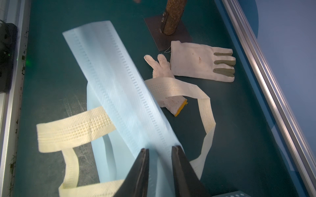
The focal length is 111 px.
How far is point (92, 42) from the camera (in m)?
0.08
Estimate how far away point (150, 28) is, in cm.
41.9
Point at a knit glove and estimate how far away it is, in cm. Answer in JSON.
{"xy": [164, 71], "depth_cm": 36.5}
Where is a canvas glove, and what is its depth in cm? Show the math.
Location: (196, 62)
Opposite edges: (200, 78), (204, 44)
Apparent size = √((204 - 200)² + (78 - 44)²) = 34 px
Actual size ≈ 13.2 cm
Depth = focal length × actual size / apparent size = 111 × 13.2 / 34 = 43.1 cm
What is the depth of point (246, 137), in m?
0.36
